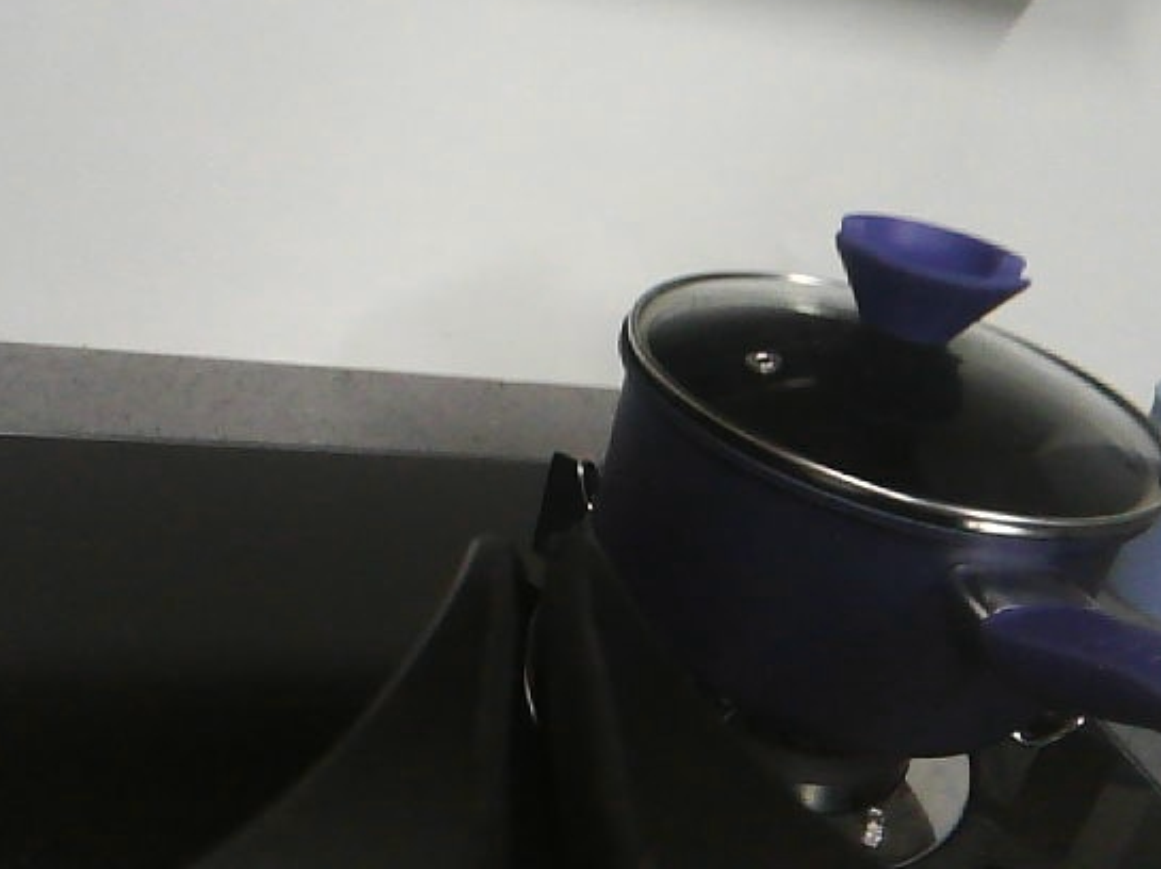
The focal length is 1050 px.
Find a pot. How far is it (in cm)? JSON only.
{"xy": [870, 505], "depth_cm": 27.1}
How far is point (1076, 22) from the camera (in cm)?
59.0
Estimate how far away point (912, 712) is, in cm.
29.3
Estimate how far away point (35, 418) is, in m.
0.499
